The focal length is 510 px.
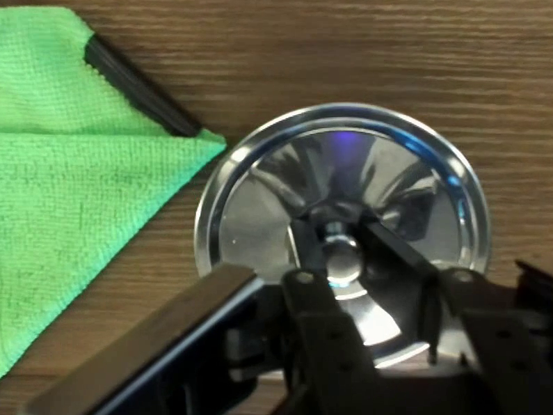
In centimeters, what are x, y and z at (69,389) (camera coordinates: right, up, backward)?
(-3.6, -3.1, -8.7)

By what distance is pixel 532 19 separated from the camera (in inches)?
7.11

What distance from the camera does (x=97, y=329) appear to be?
0.769 ft

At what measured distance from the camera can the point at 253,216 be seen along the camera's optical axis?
185 mm

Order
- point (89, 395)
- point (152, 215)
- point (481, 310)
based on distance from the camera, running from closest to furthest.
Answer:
point (89, 395), point (481, 310), point (152, 215)

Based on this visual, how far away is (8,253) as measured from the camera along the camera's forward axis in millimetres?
214

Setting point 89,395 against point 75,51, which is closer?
point 89,395

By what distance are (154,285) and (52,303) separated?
0.143ft

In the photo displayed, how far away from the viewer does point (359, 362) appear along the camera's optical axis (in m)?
0.090

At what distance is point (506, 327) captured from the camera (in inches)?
3.93

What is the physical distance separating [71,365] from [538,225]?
0.708 ft

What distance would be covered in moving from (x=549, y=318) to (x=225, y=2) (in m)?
0.142

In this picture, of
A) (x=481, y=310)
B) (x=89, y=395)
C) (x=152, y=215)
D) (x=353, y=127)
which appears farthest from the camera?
(x=152, y=215)

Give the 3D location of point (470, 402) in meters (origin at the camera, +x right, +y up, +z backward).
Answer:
(0.033, -0.033, -0.088)

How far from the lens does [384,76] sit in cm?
18.9

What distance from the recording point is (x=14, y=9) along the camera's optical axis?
18.2 cm

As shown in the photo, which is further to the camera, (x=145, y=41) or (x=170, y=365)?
(x=145, y=41)

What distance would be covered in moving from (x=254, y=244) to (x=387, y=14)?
9.5 cm

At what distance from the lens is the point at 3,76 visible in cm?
19.1

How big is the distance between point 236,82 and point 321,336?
0.397ft

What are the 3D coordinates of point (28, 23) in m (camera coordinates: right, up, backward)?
(-0.091, 0.067, -0.183)

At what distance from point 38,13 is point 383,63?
0.415 feet
